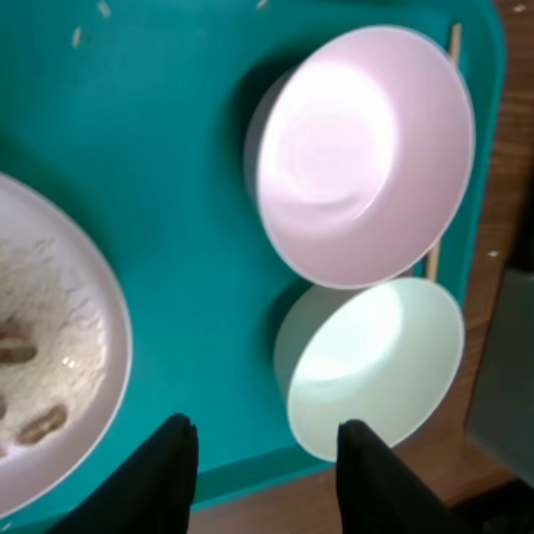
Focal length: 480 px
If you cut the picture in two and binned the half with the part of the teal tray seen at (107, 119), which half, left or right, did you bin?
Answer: Left.
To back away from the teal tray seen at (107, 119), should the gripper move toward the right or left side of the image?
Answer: Right.
